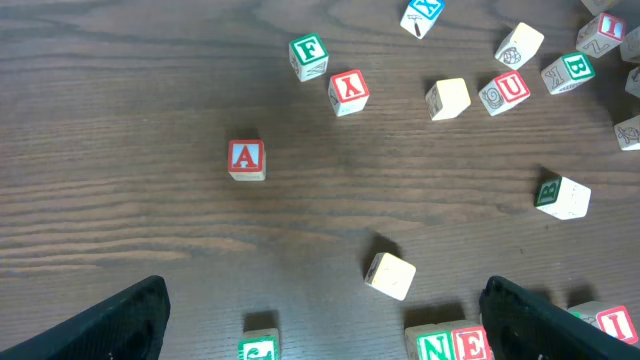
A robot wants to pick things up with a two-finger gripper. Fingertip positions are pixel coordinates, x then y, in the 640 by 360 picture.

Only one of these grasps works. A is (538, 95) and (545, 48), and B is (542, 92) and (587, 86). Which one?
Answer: B

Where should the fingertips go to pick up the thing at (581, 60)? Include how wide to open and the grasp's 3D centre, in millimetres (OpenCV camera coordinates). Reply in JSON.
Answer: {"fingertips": [[553, 56], [573, 101]], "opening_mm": 57, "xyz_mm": [271, -115, 362]}

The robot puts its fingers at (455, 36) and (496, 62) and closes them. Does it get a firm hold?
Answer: No

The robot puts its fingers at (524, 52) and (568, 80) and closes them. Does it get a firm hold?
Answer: No

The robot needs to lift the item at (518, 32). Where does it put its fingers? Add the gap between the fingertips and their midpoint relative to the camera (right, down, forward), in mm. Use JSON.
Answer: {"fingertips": [[492, 37], [532, 65]], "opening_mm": 54, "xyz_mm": [215, -146, 364]}

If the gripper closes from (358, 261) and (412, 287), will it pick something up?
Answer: Yes

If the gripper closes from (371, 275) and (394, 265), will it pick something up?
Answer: No

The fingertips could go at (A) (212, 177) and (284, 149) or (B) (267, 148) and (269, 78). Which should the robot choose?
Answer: A

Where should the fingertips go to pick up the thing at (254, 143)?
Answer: [[221, 166], [277, 162]]

